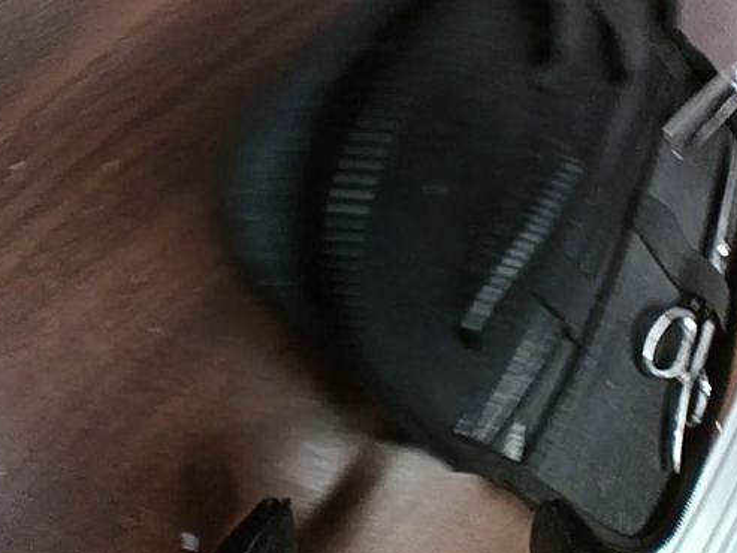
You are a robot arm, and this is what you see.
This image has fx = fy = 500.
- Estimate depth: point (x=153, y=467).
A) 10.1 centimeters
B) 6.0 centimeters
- A
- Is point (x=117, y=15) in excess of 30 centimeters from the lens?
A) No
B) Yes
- A
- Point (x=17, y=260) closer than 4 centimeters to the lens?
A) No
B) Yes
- A
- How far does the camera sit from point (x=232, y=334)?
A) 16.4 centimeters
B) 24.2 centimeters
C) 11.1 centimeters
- C
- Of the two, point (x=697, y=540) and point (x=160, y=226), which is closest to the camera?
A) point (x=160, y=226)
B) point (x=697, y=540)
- A
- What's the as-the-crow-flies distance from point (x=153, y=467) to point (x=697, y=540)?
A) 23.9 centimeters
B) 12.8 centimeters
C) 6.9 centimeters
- A
